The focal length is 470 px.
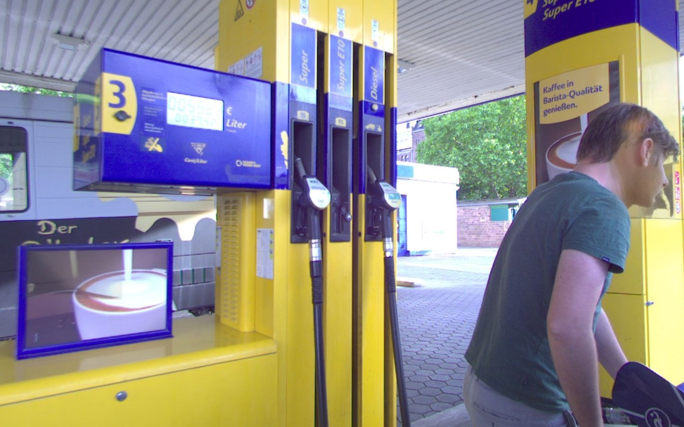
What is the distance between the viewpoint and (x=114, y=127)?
136cm

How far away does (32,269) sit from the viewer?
4522 mm

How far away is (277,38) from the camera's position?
1.68 metres

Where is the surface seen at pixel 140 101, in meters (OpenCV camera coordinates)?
(-0.58, -0.32, 1.41)

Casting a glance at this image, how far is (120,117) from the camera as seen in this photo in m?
1.27

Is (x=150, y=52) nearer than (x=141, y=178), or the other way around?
(x=150, y=52)

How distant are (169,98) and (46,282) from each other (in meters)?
3.95

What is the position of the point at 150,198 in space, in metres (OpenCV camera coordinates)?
(-1.98, -0.15, 5.05)

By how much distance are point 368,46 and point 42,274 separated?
13.9 feet

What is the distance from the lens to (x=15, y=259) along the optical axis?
4.42m

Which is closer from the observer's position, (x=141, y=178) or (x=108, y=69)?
(x=108, y=69)

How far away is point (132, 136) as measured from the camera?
1.38 meters

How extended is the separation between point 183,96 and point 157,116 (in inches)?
7.5

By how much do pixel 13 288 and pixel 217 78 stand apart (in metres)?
4.05

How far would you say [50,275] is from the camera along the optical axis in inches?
181

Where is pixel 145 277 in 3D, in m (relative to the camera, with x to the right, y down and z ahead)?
(-2.04, 0.64, 5.08)

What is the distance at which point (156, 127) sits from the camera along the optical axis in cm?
125

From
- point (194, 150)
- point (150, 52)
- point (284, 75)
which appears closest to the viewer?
point (150, 52)

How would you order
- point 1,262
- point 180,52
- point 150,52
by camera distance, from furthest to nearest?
point 1,262 → point 180,52 → point 150,52

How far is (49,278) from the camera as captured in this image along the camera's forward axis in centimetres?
460

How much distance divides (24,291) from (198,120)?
390 centimetres

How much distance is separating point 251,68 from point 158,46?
0.26 metres

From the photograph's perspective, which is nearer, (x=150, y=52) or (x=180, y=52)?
(x=150, y=52)
